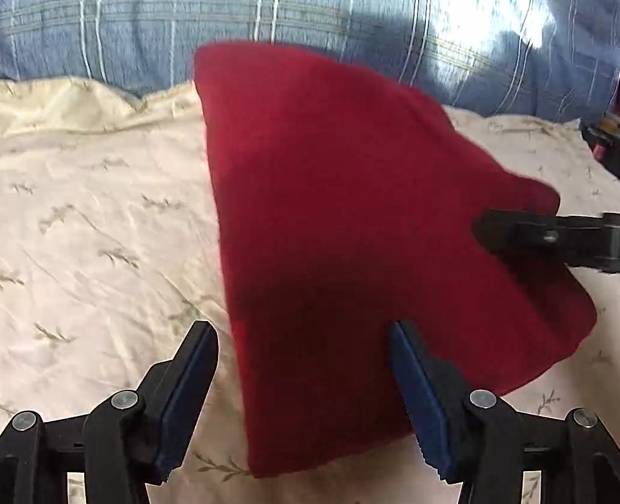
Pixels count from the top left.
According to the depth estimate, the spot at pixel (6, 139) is 22.1cm from the camera.
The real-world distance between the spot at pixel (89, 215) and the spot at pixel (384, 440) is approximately 18.5cm.
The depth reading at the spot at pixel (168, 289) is 16.6cm.
